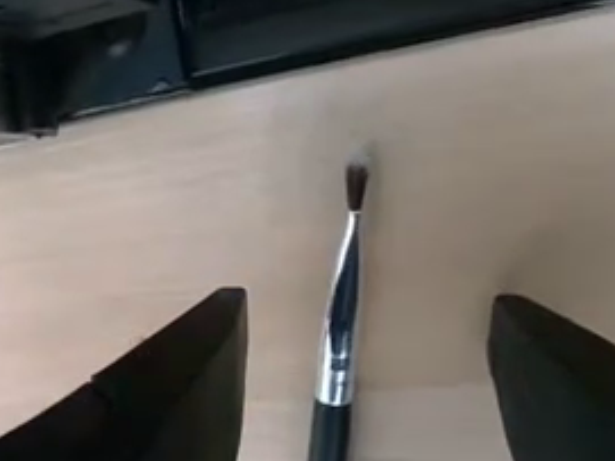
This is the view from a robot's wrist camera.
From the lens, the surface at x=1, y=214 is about 0.128 m away.
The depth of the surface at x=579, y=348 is 0.085 m.
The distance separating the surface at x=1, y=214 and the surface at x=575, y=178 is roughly 0.095 m.
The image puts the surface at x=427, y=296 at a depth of 0.112 m.
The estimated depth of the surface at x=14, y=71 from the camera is 0.116 m.
